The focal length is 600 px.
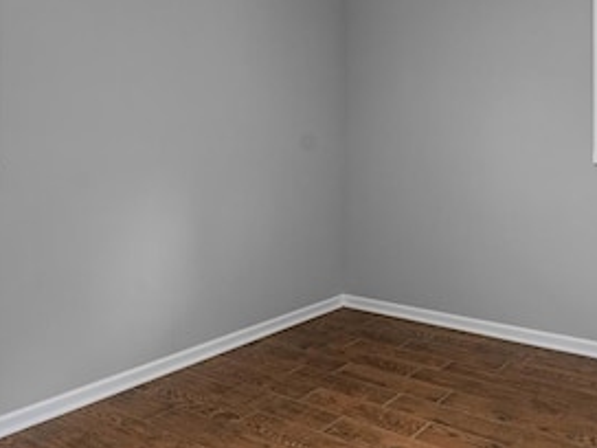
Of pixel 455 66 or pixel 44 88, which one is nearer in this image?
pixel 44 88

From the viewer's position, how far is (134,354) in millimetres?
3381

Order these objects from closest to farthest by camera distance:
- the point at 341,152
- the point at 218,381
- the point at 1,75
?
1. the point at 1,75
2. the point at 218,381
3. the point at 341,152

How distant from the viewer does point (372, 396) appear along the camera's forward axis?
10.0ft

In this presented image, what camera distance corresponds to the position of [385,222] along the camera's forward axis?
13.9ft

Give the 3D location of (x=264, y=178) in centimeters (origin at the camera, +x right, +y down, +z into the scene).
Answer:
(-18, -30, 390)

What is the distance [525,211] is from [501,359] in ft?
2.86

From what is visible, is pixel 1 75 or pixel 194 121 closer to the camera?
pixel 1 75

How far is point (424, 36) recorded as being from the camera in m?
3.83

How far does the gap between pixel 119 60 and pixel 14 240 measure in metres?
0.96

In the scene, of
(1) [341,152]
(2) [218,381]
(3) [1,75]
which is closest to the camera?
(3) [1,75]

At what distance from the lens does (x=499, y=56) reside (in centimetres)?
347

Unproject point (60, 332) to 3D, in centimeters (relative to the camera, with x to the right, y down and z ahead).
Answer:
(-104, 47, 310)

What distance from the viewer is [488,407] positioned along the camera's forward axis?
2.82 metres

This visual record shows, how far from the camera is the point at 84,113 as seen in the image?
305cm

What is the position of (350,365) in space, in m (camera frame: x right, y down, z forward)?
(0.32, 0.77, 3.45)

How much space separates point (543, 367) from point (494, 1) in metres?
2.19

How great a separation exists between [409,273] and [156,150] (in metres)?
1.86

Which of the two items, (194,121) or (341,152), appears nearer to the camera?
(194,121)

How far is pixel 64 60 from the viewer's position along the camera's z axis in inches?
116

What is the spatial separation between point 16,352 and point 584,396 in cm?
260

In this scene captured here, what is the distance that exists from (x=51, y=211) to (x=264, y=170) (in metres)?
1.29

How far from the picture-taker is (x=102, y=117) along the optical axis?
311cm
